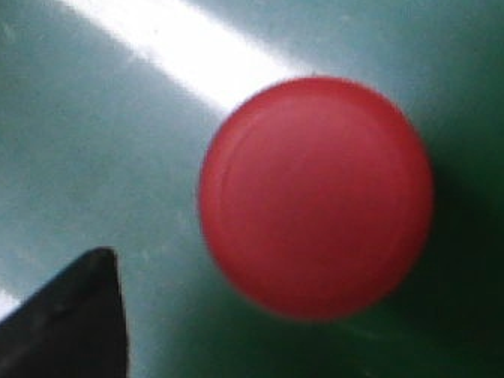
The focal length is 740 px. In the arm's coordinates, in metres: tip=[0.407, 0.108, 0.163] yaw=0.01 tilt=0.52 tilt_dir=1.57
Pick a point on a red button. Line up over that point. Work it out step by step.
Red button: pixel (317, 182)
Where the gripper would land: (356, 299)
Offset right in the picture ~ -0.006 m
Offset up in the picture ~ 0.018 m
Picture right, in the arm's axes = (cos(yaw), sin(yaw)) = (cos(0.01), sin(0.01)) = (1.000, 0.010)
Picture up, in the arm's axes = (-sin(yaw), cos(yaw)) = (-0.010, 1.000)
Move = offset right * picture right + offset up * picture up = -0.006 * (1.000, 0.010) + 0.018 * (-0.010, 1.000) = (-0.006, 0.018) m
Goal = tip + move = (0.407, 0.108) + (-0.006, 0.018) = (0.401, 0.126) m
Length of the move = sqrt((-0.006)**2 + 0.018**2) = 0.019 m
Lined up before moving (within 0.02 m)? 0.019 < 0.02, so yes
